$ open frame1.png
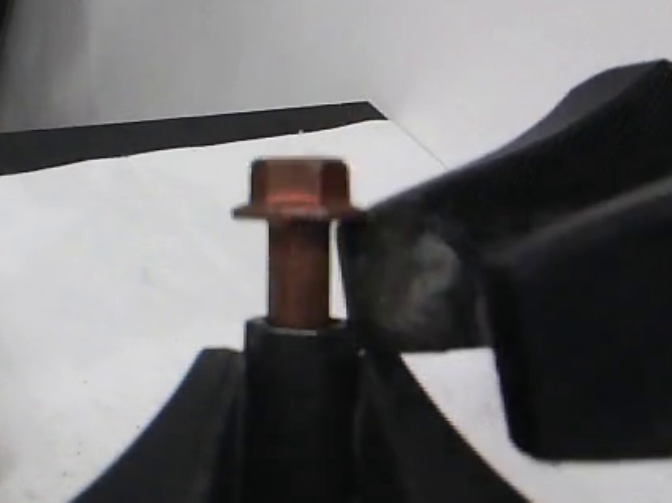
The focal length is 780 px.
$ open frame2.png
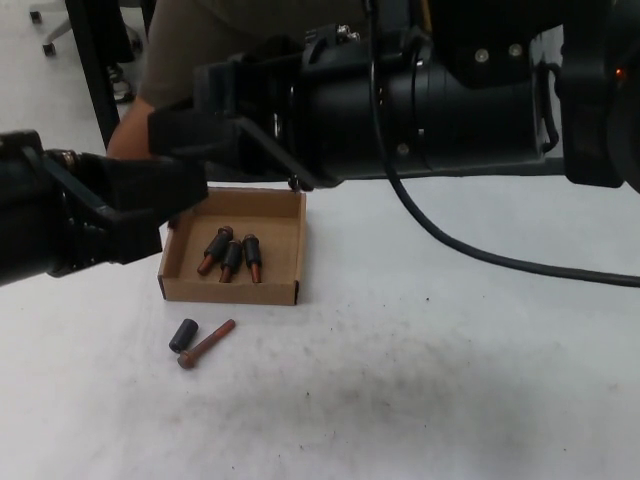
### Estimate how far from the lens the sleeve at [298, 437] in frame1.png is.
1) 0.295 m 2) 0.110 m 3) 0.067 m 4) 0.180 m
2

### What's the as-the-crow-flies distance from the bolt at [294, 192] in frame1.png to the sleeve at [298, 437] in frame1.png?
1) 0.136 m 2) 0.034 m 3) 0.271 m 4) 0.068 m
2

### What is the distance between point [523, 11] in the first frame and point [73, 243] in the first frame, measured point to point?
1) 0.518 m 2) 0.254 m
1

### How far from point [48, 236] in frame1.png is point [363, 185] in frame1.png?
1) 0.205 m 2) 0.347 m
2

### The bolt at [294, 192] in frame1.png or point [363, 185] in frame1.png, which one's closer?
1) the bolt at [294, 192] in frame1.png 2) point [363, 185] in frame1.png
1

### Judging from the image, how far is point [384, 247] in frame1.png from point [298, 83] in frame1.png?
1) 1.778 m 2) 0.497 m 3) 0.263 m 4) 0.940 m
4

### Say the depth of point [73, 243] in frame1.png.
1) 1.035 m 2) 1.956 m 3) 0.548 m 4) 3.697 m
3

